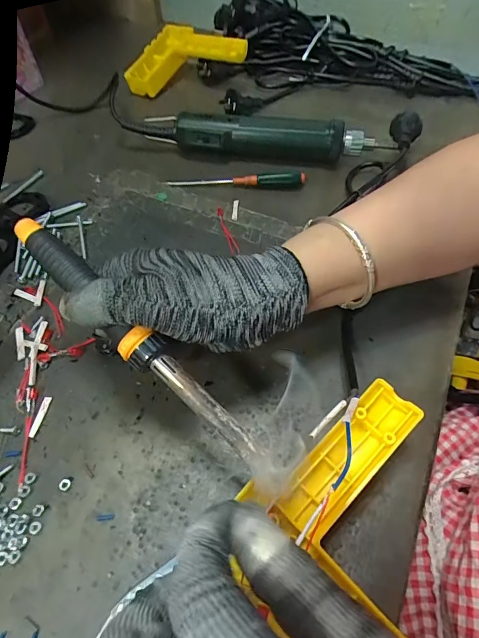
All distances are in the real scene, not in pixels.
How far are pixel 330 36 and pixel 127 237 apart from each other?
453 mm

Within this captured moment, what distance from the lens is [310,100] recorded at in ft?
1.812

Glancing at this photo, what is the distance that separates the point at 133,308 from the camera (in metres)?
0.202

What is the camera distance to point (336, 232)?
240mm

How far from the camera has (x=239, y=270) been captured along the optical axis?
225mm

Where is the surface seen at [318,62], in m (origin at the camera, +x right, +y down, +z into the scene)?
(0.113, -0.369, 0.567)

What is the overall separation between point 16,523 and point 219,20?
0.719 meters

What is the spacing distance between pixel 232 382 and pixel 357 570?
0.140m

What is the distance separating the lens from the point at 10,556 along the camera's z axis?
231mm

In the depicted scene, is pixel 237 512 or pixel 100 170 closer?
pixel 237 512

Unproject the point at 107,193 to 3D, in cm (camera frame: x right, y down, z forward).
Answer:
(-14.3, -13.5, 42.6)

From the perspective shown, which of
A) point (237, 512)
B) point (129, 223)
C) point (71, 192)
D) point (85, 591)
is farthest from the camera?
point (71, 192)

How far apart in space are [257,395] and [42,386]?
0.527 feet

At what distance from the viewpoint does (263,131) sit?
1.425 feet

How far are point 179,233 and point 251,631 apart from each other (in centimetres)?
33.1

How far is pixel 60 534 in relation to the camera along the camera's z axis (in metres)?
0.239

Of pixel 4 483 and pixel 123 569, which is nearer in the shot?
pixel 123 569

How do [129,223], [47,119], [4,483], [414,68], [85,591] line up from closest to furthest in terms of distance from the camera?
[85,591] < [4,483] < [129,223] < [47,119] < [414,68]

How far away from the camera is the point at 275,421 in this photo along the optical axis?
0.914 ft

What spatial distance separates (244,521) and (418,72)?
2.062ft

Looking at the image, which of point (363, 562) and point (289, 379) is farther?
point (289, 379)

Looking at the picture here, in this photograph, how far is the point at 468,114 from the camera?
0.533m

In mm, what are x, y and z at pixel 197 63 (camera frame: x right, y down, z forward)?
(-59, -360, 557)
